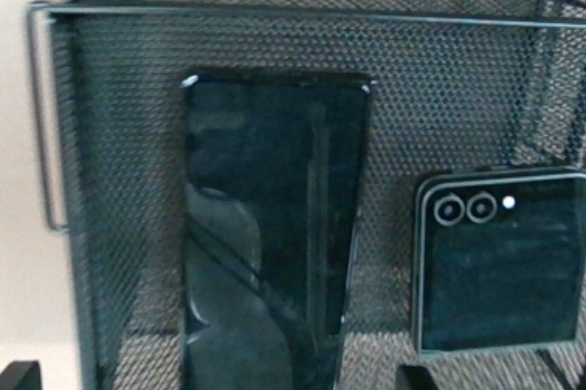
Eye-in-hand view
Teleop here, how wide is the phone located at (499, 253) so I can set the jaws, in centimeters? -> Around 7.2 centimeters
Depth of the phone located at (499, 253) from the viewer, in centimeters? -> Around 24.7 centimeters
